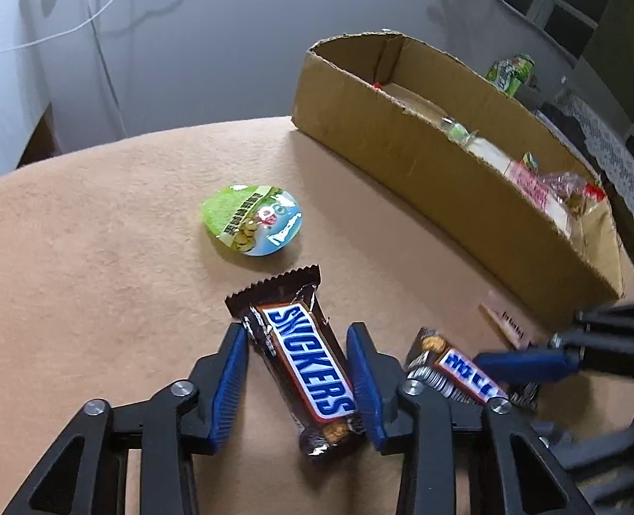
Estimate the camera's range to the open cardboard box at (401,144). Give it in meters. 0.153 meters
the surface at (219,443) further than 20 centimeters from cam Nope
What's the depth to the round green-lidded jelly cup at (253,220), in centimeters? 13.2 centimeters
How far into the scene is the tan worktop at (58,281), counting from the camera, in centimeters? 11.0 centimeters
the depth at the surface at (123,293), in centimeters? 11.8 centimeters
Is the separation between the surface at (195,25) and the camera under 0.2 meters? Nope
